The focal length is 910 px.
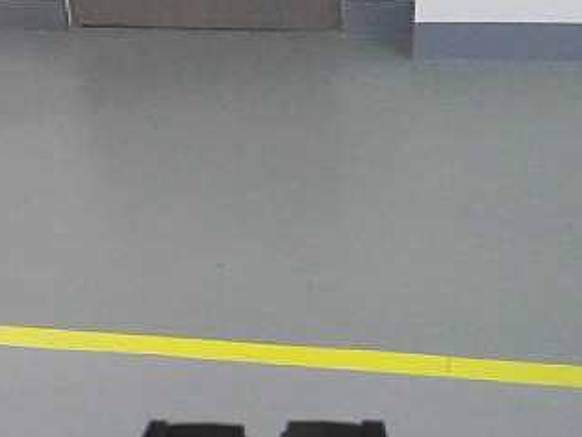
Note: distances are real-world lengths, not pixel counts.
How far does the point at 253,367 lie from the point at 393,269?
394 mm

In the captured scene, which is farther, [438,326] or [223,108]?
[223,108]

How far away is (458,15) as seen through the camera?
271.7cm

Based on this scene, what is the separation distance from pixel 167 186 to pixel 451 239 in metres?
0.68

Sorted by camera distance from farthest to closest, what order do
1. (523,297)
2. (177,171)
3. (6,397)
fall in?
(177,171)
(523,297)
(6,397)

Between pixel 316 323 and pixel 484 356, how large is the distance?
0.30 meters

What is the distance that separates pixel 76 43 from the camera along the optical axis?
121.82 inches

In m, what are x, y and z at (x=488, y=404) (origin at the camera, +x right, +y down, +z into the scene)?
(0.308, 0.292, 1.437)

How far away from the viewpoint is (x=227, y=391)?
149.3 cm

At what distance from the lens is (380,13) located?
2999 millimetres

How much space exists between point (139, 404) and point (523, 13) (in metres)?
1.75

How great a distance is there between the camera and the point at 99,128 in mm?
2465

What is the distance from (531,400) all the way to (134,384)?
0.64 m

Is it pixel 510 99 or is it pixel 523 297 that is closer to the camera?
pixel 523 297

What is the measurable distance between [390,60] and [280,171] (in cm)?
77.6

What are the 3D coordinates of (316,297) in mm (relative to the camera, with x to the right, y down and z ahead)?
(46, 149, 1720)

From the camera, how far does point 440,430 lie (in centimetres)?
139.1

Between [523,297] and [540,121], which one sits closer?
[523,297]

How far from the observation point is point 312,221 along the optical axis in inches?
77.57

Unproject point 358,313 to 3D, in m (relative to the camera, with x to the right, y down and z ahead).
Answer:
(0.122, 0.174, 1.665)

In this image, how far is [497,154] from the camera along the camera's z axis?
2.21 meters

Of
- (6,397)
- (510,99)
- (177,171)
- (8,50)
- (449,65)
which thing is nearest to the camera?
(6,397)

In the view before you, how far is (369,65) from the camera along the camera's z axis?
2768 millimetres
